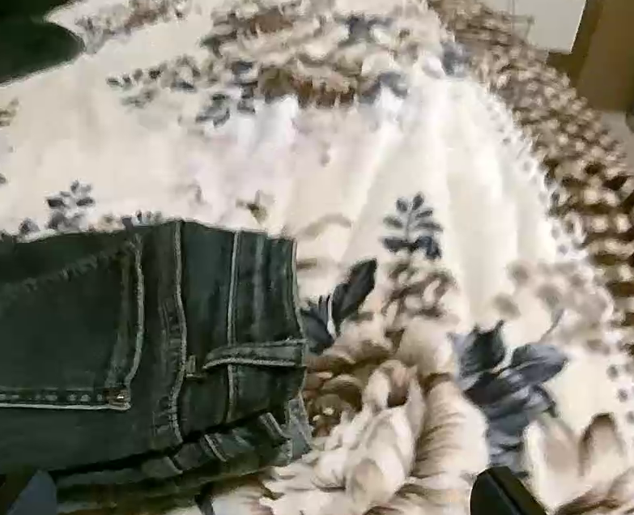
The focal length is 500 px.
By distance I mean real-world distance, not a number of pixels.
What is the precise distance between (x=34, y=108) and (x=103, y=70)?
13.3 centimetres

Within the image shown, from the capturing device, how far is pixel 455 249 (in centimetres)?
44.5

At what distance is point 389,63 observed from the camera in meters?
0.692

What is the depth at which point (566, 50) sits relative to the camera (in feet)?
4.841

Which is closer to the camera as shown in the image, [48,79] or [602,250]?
[602,250]

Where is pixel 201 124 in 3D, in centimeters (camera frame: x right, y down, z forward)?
(-14.1, -17.0, 59.7)

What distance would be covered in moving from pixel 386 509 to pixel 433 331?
14.8 centimetres

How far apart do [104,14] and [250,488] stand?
1006 millimetres

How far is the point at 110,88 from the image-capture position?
67.9cm

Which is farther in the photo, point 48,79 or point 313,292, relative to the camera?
point 48,79

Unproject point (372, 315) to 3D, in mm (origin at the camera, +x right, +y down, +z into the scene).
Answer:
(45, 46, 400)

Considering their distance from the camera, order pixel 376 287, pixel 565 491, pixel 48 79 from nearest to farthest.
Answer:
pixel 565 491 → pixel 376 287 → pixel 48 79

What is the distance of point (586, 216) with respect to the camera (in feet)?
1.560

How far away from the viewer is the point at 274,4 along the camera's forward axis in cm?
88.3

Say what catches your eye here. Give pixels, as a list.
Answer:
- jeans (70, 351)

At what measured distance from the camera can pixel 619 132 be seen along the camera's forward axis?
5.561 feet

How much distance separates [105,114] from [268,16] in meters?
0.381

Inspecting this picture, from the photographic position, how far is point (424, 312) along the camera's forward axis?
0.401 m
